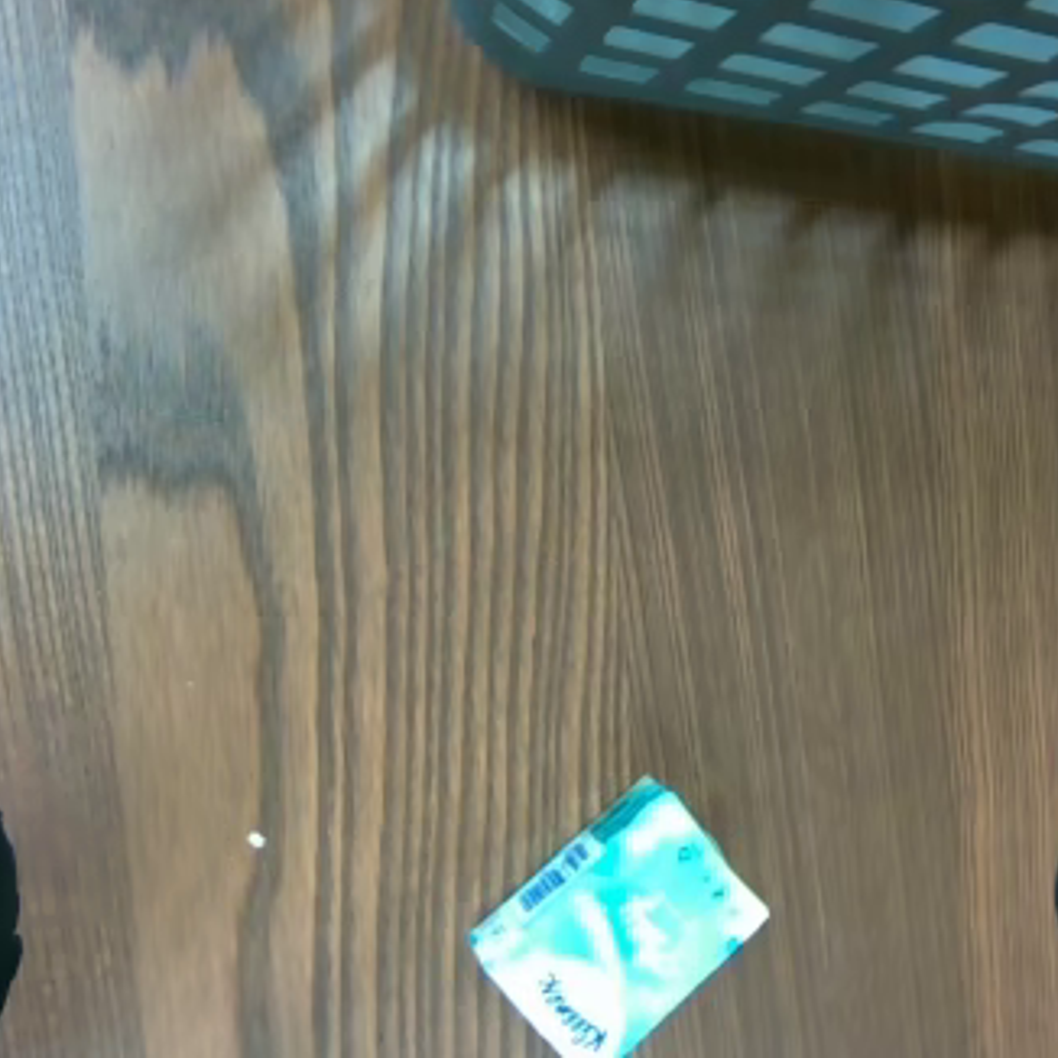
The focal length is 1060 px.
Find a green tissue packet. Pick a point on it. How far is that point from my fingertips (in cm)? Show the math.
Where the fingertips would meet: pixel (527, 849), depth ≈ 9.5 cm
Green tissue packet: pixel (615, 913), depth ≈ 30.7 cm
Ahead = object depth - fingertip depth = 30.7 - 9.5 = 21.2 cm
Right of the fingertips ≈ 2.3 cm
Down from the fingertips ≈ 9.4 cm
Total distance = sqrt(ahead^2 + right^2 + down^2) = sqrt(21.2^2 + 2.3^2 + 9.4^2) = 23.3 cm
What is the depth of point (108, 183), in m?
0.30
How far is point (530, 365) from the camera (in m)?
0.33
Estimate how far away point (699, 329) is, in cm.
34.4
